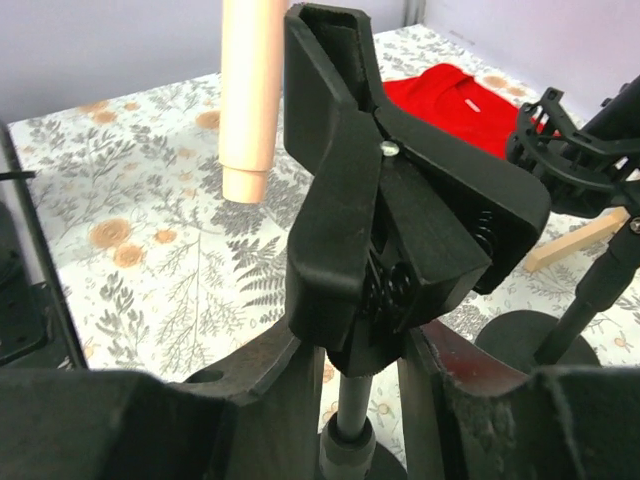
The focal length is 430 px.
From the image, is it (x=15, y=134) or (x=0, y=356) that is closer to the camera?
(x=0, y=356)

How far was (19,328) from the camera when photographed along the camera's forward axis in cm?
37.9

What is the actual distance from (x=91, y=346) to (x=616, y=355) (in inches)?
17.96

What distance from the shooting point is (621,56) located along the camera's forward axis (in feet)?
1.822

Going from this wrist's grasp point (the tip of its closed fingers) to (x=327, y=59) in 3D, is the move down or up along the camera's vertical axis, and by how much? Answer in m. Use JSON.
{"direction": "up", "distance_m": 0.065}

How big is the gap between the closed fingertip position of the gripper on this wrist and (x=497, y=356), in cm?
25.2

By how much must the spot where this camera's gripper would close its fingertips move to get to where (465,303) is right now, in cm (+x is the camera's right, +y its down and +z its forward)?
(12.5, 4.1, 25.3)

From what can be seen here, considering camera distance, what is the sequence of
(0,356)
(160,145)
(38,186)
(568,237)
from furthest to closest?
(160,145) → (38,186) → (568,237) → (0,356)

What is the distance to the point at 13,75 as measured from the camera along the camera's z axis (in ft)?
1.971

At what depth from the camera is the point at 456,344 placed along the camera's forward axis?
9.0 cm

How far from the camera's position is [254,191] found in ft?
0.833

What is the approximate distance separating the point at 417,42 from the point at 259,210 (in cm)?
50.1

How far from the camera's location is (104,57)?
638mm

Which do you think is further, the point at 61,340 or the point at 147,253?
the point at 147,253

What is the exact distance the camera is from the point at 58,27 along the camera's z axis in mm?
590

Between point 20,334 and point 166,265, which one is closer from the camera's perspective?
point 20,334

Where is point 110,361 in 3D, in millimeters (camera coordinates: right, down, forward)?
(-169, 99, 367)

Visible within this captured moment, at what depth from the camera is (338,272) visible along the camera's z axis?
0.216ft

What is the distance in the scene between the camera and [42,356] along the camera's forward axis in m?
0.370

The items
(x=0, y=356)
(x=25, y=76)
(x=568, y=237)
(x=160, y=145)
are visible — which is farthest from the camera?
(x=25, y=76)

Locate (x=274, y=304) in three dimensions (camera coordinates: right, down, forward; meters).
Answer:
(-0.040, 0.059, 0.402)

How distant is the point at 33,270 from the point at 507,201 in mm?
467

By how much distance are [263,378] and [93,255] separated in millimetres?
425

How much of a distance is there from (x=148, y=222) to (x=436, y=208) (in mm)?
442

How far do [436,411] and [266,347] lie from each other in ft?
0.142

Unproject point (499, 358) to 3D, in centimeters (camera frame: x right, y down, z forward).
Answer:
(15.0, 9.9, 34.5)

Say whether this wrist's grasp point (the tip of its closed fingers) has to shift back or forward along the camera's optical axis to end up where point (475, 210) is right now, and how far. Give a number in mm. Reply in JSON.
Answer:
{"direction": "back", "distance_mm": 66}
